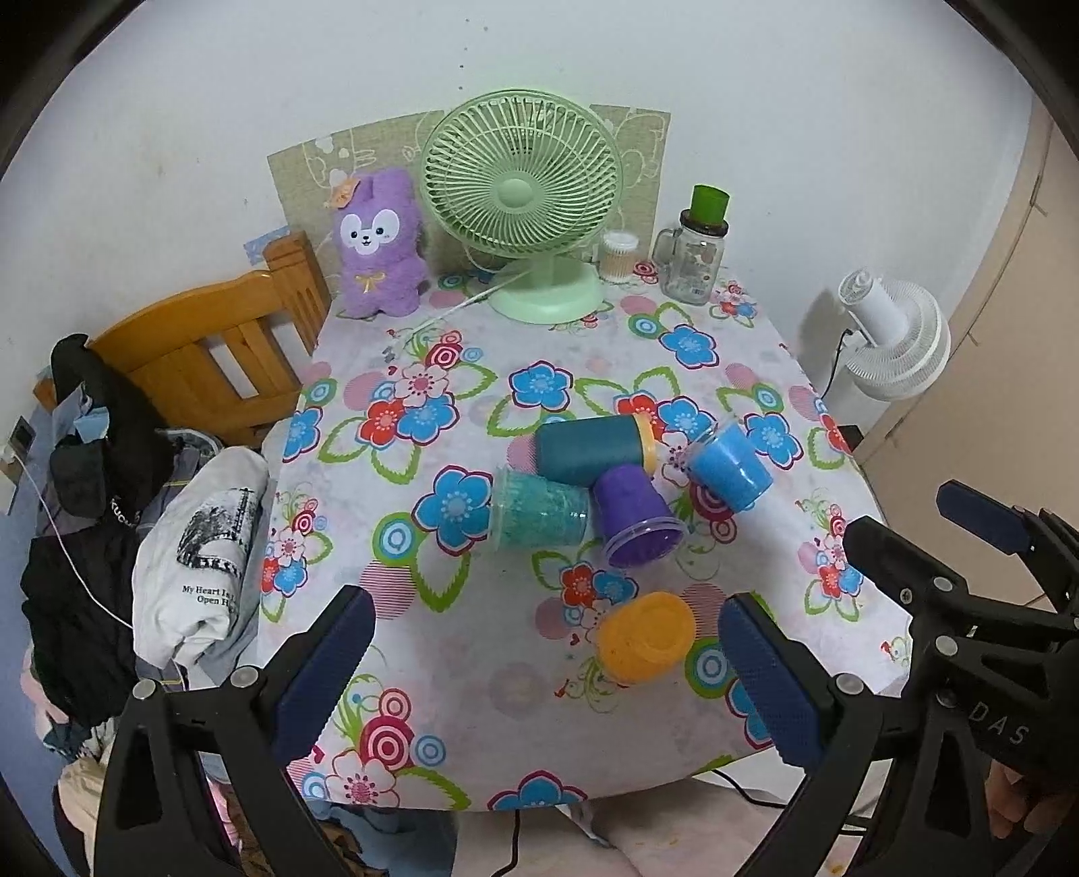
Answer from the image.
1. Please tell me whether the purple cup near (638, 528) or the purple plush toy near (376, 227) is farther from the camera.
purple plush toy
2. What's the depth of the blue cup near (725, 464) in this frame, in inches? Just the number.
14.4
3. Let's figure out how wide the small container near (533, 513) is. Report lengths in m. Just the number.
0.081
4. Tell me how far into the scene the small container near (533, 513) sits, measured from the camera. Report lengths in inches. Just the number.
13.1
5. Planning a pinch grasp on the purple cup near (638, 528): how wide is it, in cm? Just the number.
6.0
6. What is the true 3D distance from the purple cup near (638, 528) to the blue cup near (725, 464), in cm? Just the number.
12.4
